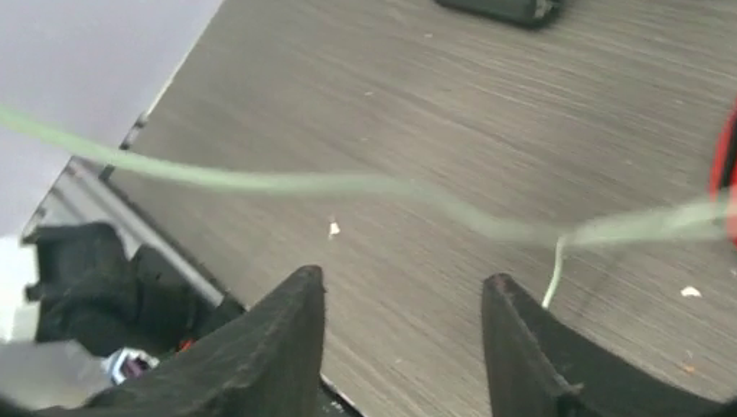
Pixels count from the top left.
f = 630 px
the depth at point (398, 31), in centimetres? 57.0 cm
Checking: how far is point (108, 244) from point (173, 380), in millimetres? 445 mm
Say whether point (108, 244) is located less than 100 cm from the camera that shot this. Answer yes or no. yes
